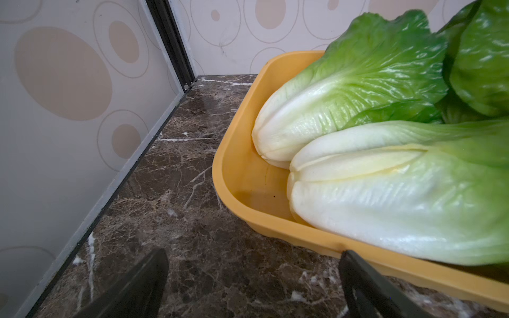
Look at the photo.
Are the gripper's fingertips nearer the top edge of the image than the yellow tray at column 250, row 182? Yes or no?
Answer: no
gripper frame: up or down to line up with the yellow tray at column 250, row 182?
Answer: down
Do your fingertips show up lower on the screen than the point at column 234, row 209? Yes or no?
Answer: yes
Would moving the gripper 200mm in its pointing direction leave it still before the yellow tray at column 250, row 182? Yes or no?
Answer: no
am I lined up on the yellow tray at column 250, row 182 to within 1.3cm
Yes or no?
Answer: no
